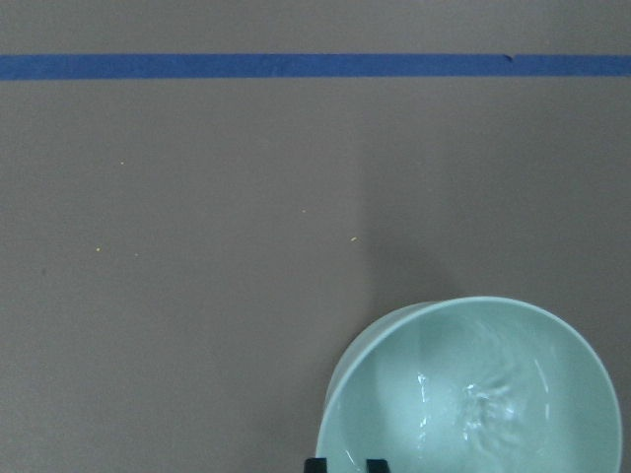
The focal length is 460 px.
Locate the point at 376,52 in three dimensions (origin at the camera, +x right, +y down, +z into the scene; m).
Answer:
(0.027, -0.084, 0.207)

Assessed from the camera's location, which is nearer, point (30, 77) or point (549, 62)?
point (30, 77)

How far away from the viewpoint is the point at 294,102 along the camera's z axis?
204 millimetres

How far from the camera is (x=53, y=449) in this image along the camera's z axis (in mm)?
201

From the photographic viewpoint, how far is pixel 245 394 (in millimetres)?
210

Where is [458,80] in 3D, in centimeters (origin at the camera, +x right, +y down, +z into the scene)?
(6.7, -7.4, 21.3)

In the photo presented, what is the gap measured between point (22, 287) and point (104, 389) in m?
0.06

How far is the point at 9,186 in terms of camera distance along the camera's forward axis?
191mm

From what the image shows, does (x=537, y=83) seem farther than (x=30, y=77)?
Yes

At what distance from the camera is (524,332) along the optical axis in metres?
0.20

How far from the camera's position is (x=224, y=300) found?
20.6cm

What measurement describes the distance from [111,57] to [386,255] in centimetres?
14.8

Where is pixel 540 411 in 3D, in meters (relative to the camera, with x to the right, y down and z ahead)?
(0.101, 0.078, 0.205)

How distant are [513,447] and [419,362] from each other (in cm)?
5.8

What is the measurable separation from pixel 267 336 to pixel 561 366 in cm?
13.2

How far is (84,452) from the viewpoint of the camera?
203 mm

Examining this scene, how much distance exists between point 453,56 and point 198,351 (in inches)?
7.03

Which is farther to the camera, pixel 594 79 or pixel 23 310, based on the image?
pixel 594 79

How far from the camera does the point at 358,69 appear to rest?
0.21m

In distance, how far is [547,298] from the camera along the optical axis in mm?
227

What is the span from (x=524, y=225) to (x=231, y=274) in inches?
5.60
